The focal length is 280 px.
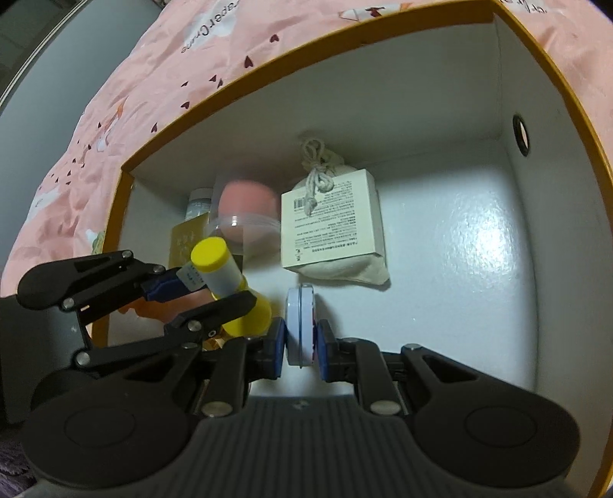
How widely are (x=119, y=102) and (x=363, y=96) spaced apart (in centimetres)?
60.7

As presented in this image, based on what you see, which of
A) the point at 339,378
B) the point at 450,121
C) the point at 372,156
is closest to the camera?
the point at 339,378

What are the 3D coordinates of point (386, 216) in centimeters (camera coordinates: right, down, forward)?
(5.9, -2.9, 19.6)

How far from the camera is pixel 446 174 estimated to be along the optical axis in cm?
17.8

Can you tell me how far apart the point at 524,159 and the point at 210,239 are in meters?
0.194

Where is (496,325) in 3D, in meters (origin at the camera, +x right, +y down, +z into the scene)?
(0.119, 0.042, 0.143)

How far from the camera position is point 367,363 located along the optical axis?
3.17 inches

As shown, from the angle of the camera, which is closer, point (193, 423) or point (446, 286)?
point (193, 423)

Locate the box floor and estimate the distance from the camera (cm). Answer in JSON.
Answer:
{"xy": [479, 245], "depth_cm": 15.9}

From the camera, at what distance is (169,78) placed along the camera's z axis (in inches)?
16.01

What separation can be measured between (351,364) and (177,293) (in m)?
0.128

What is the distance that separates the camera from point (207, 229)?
22.9cm

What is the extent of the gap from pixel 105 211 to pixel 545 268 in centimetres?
48.7

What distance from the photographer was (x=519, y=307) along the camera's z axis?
13.7 centimetres

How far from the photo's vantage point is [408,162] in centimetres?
19.3

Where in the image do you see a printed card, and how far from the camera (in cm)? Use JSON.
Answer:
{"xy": [331, 218], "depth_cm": 19.0}

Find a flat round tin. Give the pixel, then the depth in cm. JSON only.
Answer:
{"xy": [300, 326], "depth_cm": 13.6}

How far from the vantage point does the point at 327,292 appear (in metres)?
0.207

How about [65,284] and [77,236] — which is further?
[77,236]

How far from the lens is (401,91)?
137 millimetres

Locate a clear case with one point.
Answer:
(245,209)
